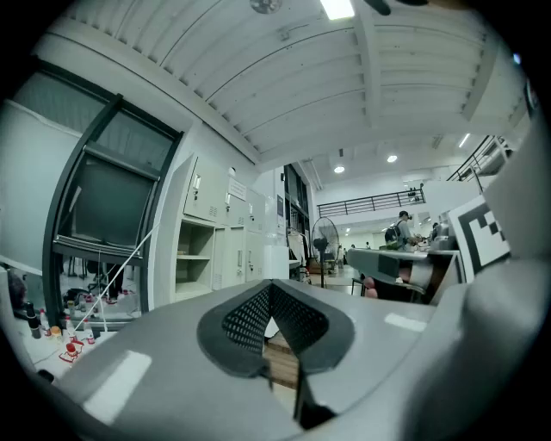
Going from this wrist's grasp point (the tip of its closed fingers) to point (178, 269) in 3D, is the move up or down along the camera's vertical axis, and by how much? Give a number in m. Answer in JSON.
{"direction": "down", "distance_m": 0.375}

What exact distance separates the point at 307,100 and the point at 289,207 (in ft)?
10.546

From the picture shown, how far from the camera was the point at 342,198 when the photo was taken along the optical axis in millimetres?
5834

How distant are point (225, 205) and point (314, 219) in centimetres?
544.9

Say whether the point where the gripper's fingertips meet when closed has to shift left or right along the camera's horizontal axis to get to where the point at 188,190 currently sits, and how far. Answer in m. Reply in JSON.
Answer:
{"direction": "left", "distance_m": 0.528}

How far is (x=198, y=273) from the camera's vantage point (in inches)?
35.12

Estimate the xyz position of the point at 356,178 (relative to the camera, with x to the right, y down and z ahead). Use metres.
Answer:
(4.074, -2.007, 5.606)

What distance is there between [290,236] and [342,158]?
433.5 centimetres

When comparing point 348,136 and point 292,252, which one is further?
point 292,252

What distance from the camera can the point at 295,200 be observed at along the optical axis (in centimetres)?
510.2

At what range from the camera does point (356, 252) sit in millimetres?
133

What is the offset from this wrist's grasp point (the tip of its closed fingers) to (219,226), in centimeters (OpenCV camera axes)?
(-40.3, -0.6, 78.5)

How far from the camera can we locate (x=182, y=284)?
76.0cm

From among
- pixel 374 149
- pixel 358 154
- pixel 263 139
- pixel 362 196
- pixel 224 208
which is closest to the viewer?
pixel 224 208

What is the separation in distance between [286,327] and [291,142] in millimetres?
2263

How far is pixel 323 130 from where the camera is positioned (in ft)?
5.515

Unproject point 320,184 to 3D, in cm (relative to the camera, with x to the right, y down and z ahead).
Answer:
(237.5, -176.8, 626.8)

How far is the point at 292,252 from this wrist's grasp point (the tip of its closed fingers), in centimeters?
295.9

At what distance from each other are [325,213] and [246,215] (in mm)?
5801

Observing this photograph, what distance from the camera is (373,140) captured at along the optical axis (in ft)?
4.605

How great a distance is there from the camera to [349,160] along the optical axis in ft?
16.060

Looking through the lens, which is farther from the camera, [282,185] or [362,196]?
[362,196]

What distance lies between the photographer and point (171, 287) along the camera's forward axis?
21.10 inches

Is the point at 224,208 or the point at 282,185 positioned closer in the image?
the point at 224,208

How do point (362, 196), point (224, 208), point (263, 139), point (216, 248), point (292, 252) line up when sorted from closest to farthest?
point (216, 248)
point (224, 208)
point (263, 139)
point (292, 252)
point (362, 196)

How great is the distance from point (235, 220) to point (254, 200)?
36.9 cm

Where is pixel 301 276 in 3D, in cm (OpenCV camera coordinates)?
(61.1, 126.3, 268.2)
